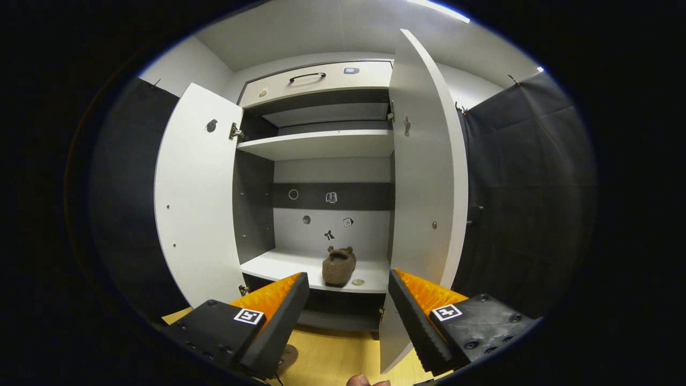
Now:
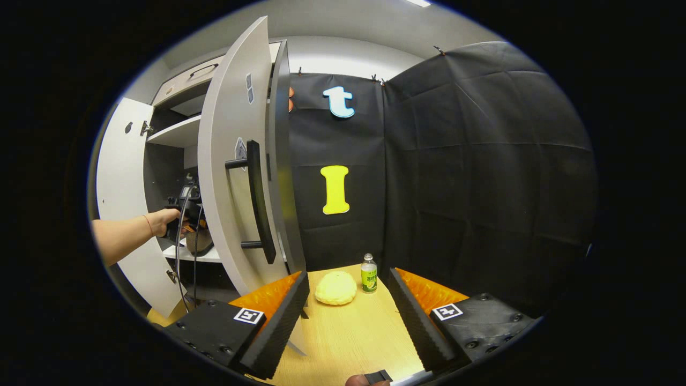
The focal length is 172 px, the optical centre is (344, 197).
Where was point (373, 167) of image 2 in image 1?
hidden
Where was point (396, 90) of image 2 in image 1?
[480, 122]
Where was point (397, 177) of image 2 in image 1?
[480, 212]
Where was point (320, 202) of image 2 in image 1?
hidden
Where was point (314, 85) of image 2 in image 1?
hidden
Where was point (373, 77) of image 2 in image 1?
[455, 104]
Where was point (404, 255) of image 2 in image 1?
[471, 286]
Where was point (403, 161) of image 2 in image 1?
[488, 197]
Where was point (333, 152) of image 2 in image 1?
hidden
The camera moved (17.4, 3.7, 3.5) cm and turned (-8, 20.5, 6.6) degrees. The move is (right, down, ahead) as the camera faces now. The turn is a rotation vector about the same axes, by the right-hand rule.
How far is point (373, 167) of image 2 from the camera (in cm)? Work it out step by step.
Match in image 1: hidden, so can't triangulate
Estimated depth ~ 111.7 cm
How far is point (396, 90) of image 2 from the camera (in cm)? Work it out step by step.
Match in image 1: (480, 122)
Lens distortion: too large to triangulate
Estimated depth ~ 90.8 cm
